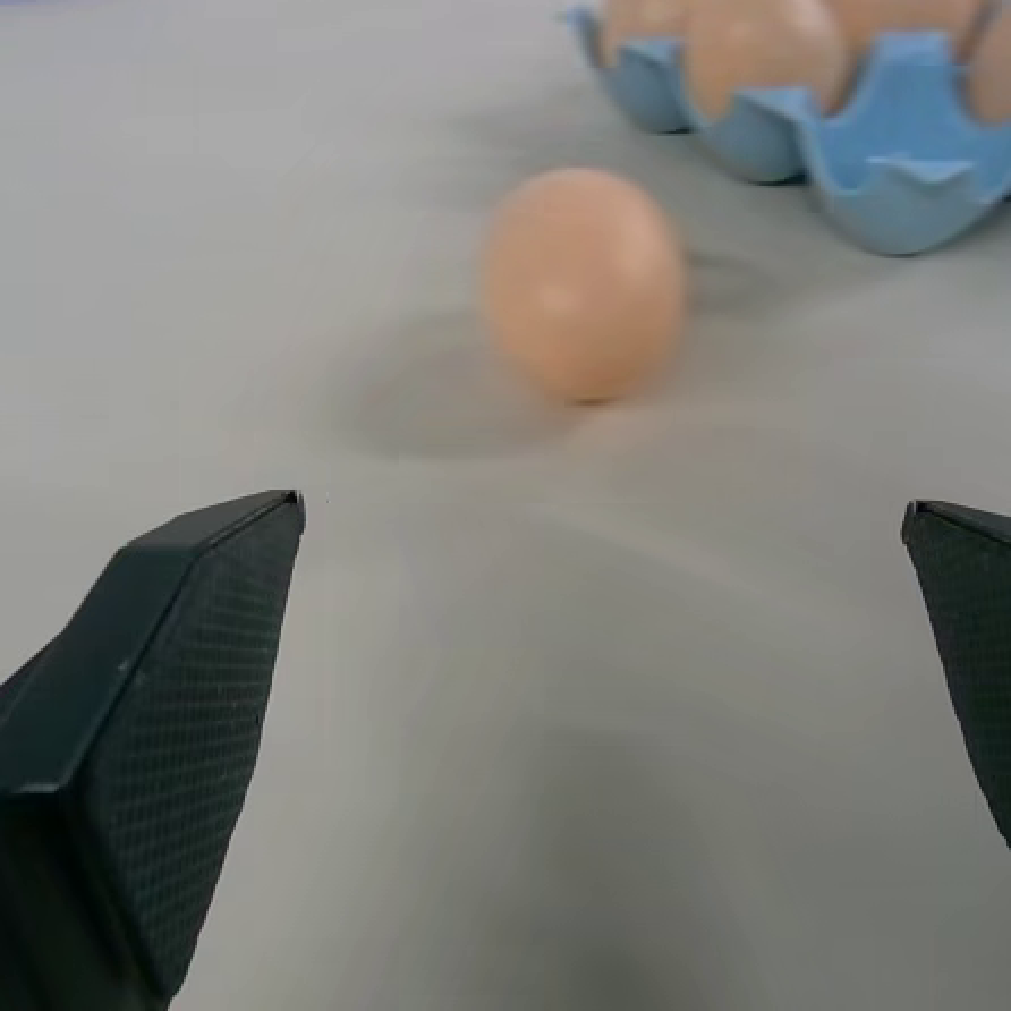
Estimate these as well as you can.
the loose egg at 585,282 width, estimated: 39 mm
